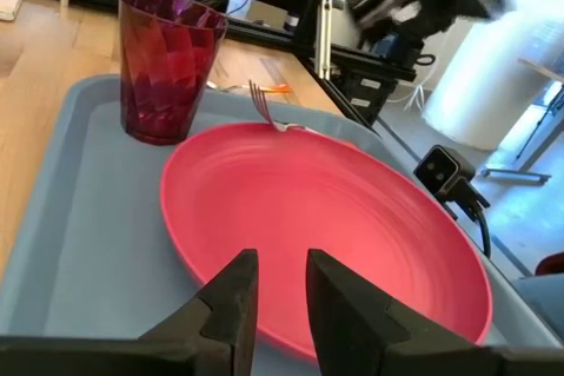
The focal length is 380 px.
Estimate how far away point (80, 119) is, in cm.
33.0
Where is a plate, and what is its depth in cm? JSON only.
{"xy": [282, 193], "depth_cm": 34.3}
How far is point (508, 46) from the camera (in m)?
2.800
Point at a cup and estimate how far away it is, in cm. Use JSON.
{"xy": [172, 27], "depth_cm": 28.6}
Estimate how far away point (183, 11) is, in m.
0.340
